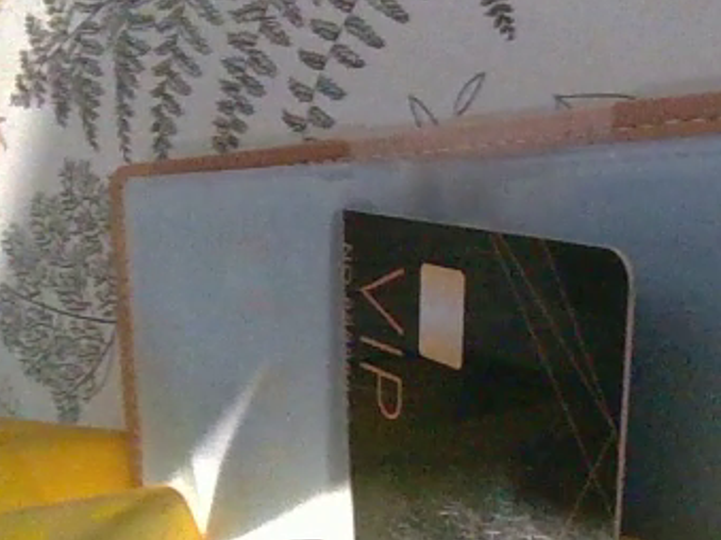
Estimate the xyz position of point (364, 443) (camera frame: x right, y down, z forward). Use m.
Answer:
(0.001, 0.022, 0.105)

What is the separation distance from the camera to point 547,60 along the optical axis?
104 millimetres

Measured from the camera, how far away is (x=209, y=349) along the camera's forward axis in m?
0.147

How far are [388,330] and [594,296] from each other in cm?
3.0

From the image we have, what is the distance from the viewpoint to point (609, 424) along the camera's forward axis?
0.255 ft

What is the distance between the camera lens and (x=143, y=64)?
16.6 cm

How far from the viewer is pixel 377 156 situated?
0.408ft

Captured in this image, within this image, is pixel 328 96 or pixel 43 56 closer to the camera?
pixel 328 96

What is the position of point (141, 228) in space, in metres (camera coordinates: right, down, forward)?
(-0.042, -0.008, 0.164)

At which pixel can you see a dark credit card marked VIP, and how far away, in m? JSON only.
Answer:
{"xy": [485, 479], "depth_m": 0.090}

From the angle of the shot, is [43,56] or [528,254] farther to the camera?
[43,56]

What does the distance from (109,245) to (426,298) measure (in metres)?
0.102

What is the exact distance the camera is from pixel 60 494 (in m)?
0.162

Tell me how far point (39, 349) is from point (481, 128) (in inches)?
5.32

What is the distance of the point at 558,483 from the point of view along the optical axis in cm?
8.3

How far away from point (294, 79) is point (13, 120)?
9.9 centimetres

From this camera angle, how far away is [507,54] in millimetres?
108

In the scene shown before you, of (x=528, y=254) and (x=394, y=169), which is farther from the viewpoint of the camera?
(x=394, y=169)
